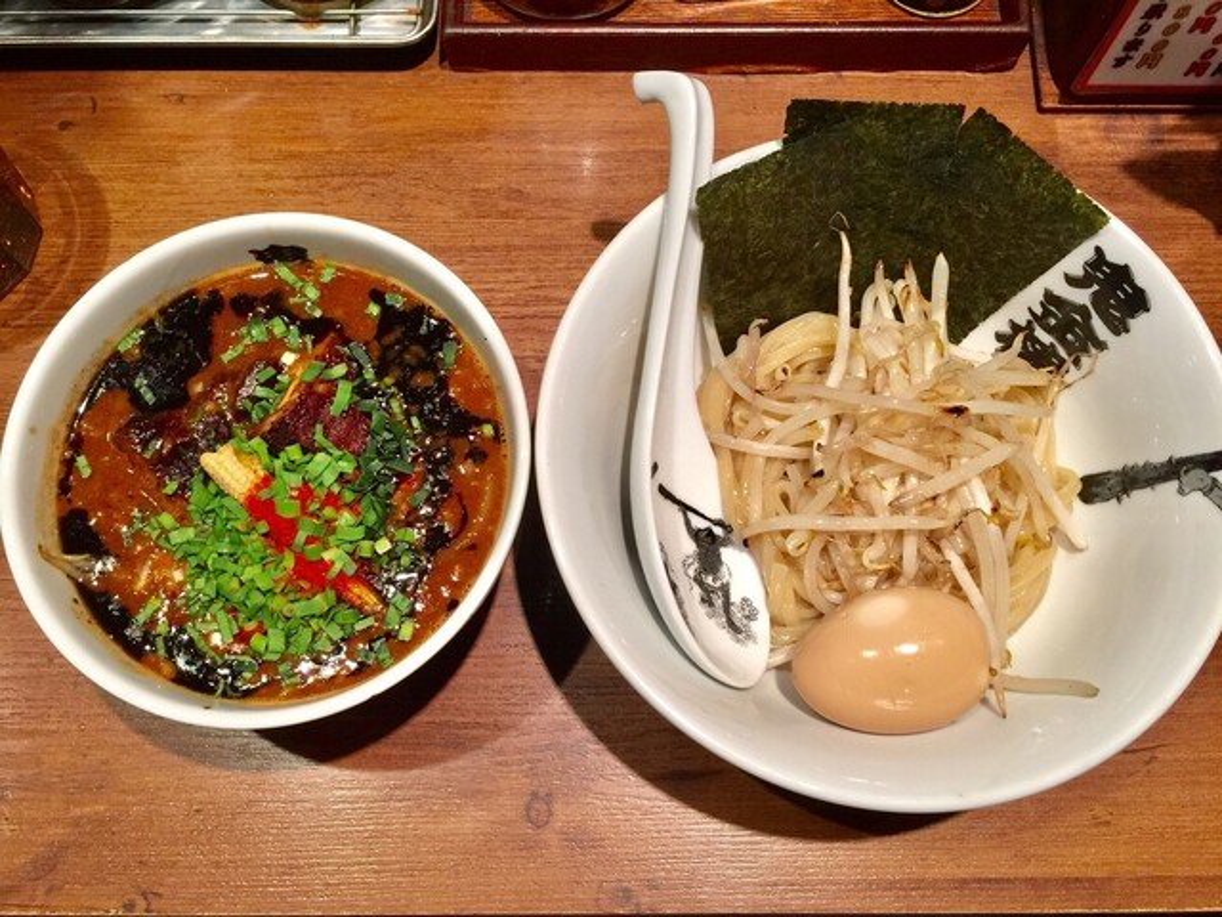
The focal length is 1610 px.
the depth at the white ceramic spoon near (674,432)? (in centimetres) About 45.4 centimetres
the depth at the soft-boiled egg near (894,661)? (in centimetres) About 42.3 centimetres
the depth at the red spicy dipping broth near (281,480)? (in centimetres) About 44.7 centimetres
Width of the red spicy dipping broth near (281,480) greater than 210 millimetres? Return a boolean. False
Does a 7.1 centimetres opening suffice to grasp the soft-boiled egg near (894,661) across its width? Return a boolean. True
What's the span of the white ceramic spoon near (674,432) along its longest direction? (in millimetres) About 167 millimetres
